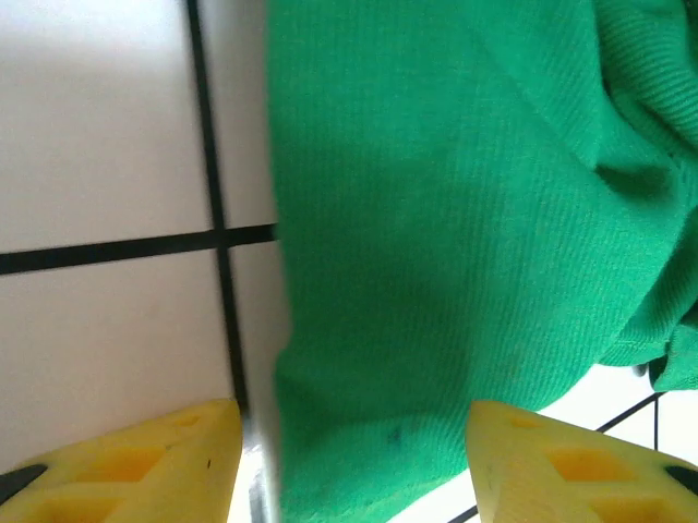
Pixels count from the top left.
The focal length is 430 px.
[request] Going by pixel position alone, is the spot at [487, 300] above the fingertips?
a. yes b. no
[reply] a
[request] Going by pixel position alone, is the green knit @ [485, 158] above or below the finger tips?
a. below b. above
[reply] b
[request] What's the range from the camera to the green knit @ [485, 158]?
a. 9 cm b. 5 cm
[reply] a
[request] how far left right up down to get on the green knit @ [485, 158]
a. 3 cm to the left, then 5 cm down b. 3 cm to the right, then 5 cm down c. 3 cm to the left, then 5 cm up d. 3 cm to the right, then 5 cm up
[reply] d
